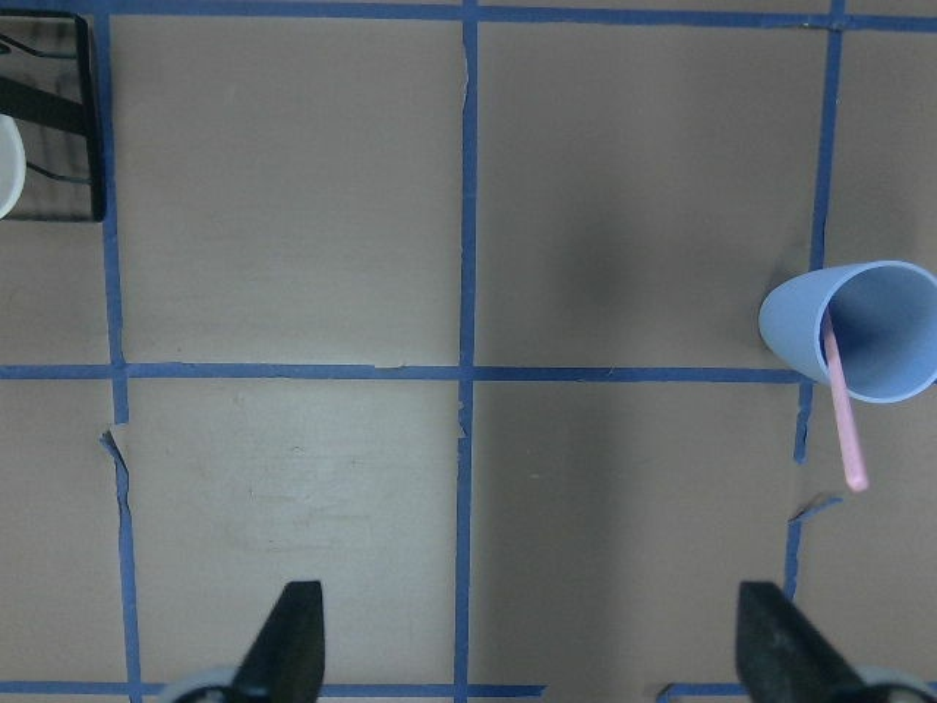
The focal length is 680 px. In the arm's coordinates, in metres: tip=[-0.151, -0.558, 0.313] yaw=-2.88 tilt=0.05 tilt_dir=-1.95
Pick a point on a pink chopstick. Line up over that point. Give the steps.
Pink chopstick: pixel (854, 462)
Where the gripper would land: (481, 400)
Gap right in the picture ~ 0.194 m
Gap up in the picture ~ -0.020 m
Picture right, in the arm's axes = (cos(yaw), sin(yaw)) = (cos(-2.88), sin(-2.88)) = (-0.966, -0.259)
Picture up, in the arm's axes = (-sin(yaw), cos(yaw)) = (0.259, -0.966)
Move = gap right * picture right + gap up * picture up = 0.194 * (-0.966, -0.259) + (-0.020) * (0.259, -0.966) = (-0.193, -0.031) m
Goal = tip + move = (-0.151, -0.558) + (-0.193, -0.031) = (-0.344, -0.589) m
Length of the move = sqrt((-0.193)**2 + (-0.031)**2) = 0.195 m
Lined up to begin with (within 0.02 m)? 0.195 >= 0.02, so no
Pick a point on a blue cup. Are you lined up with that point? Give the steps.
Blue cup: pixel (880, 300)
Where the gripper would land: (481, 400)
Gap right in the picture ~ 0.252 m
Gap up in the picture ~ 0.065 m
Picture right, in the arm's axes = (cos(yaw), sin(yaw)) = (cos(-2.88), sin(-2.88)) = (-0.966, -0.259)
Picture up, in the arm's axes = (-sin(yaw), cos(yaw)) = (0.259, -0.966)
Move = gap right * picture right + gap up * picture up = 0.252 * (-0.966, -0.259) + 0.065 * (0.259, -0.966) = (-0.227, -0.128) m
Goal = tip + move = (-0.151, -0.558) + (-0.227, -0.128) = (-0.378, -0.686) m
Length of the move = sqrt((-0.227)**2 + (-0.128)**2) = 0.261 m
Lined up (within 0.02 m)? 0.261 >= 0.02, so no
